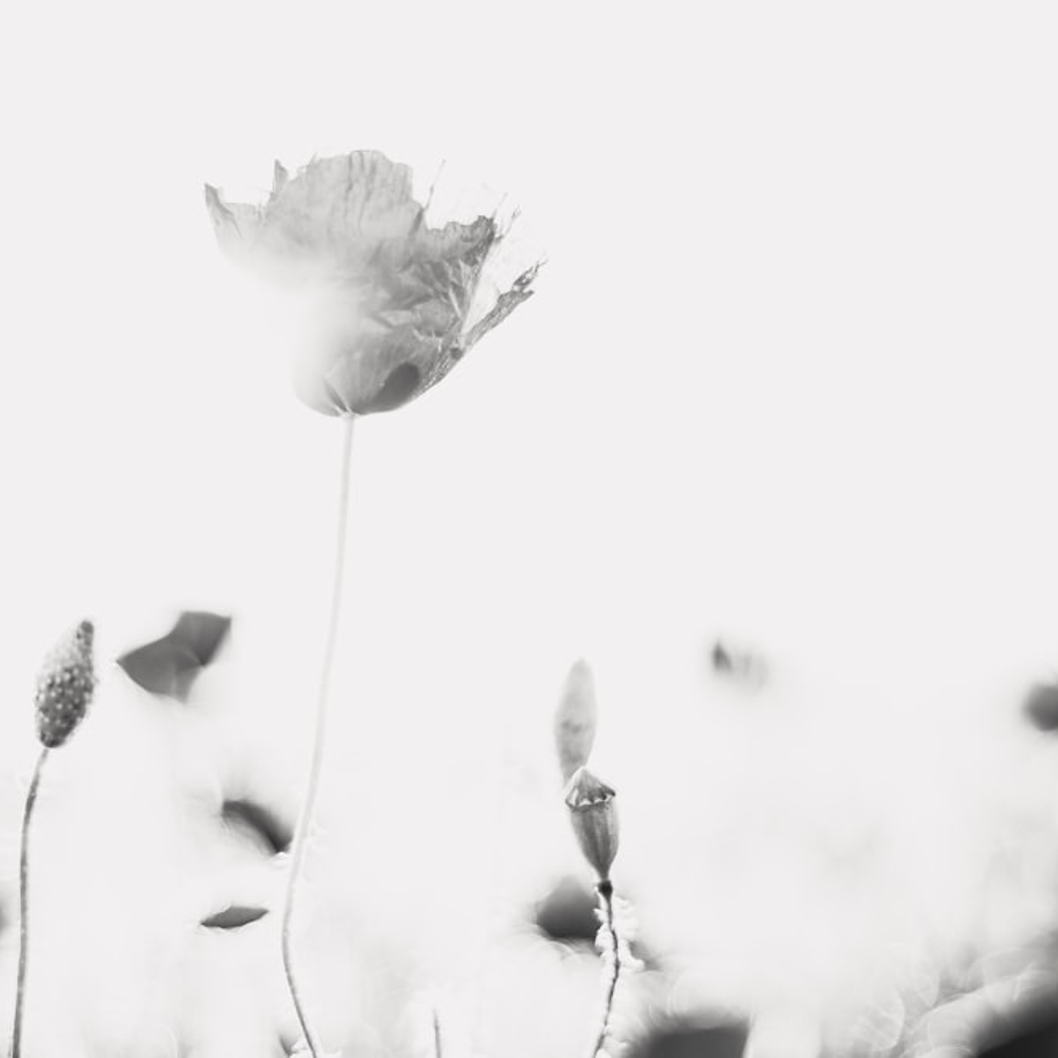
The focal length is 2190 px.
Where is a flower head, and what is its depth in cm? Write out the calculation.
Location: (369, 277)
Edge pixels: (208, 189), (461, 357)
Size in pixels = sqrt((461 - 208)**2 + (357 - 189)**2) = 304 px
Actual size ~ 5.4 cm
Distance = focal length * actual size / size in pixels = 2190 * 5.4 / 304 = 38.9 cm
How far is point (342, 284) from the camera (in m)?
0.388
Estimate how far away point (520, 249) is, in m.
0.405
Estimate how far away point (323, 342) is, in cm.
38.8
